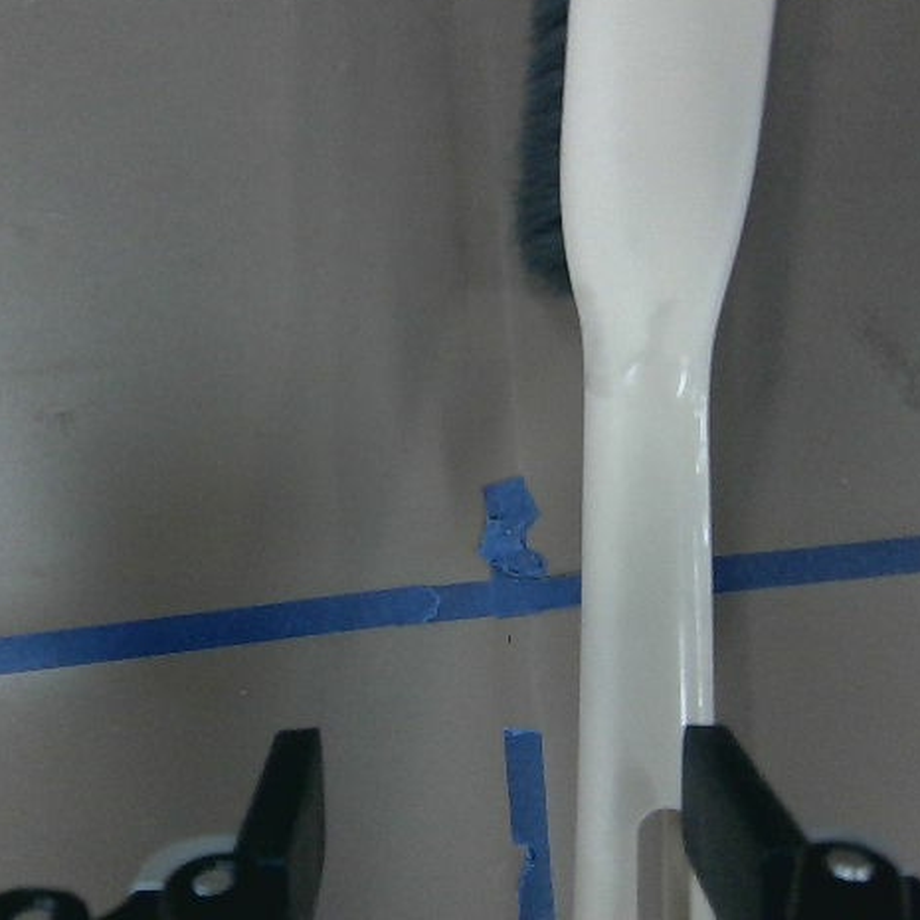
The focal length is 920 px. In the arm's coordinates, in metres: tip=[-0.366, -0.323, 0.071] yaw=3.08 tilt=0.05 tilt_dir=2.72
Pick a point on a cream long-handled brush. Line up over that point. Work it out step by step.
Cream long-handled brush: at (667, 44)
Where the gripper would land: (464, 628)
Offset right in the picture ≈ 0.036 m
Offset up in the picture ≈ 0.129 m
Picture right, in the arm's axes = (cos(yaw), sin(yaw)) = (cos(3.08), sin(3.08)) = (-0.998, 0.062)
Picture up, in the arm's axes = (-sin(yaw), cos(yaw)) = (-0.062, -0.998)
Move = offset right · picture right + offset up · picture up = 0.036 · (-0.998, 0.062) + 0.129 · (-0.062, -0.998) = (-0.044, -0.127) m
Goal = tip + move = (-0.366, -0.323) + (-0.044, -0.127) = (-0.410, -0.450) m
Distance to move = √((-0.044)² + (-0.127)²) = 0.134 m
Lined up before moving (within 0.02 m)? 0.134 ≥ 0.02, so no
